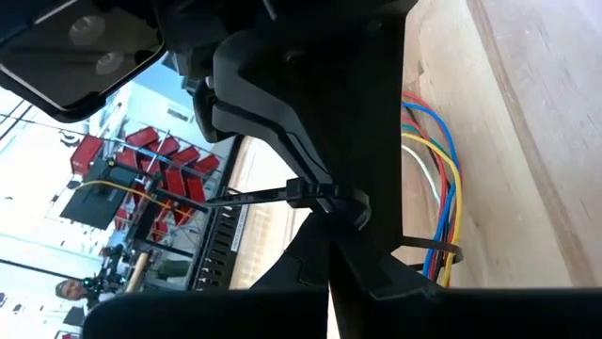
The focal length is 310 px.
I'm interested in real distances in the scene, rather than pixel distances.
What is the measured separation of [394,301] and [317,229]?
0.126 feet

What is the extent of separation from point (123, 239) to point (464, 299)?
3.119 m

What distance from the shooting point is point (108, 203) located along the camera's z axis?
269.1 centimetres

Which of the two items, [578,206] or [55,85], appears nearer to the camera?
[55,85]

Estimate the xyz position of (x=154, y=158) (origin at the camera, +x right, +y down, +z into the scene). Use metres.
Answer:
(-1.598, -0.147, 3.257)

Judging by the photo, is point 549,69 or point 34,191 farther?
point 34,191

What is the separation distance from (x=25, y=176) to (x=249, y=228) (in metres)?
3.386

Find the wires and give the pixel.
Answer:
[442, 188]

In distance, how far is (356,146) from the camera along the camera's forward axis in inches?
3.83

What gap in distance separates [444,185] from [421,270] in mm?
49

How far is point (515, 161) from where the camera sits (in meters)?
0.146

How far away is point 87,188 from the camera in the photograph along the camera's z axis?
266.3 centimetres

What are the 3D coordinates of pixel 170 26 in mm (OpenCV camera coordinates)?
(-42, -47, 97)

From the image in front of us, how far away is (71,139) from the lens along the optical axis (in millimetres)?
3045

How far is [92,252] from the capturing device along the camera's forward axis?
2733mm

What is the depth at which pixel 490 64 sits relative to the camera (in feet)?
0.604

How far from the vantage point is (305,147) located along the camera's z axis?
0.095 metres

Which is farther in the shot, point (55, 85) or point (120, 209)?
point (120, 209)
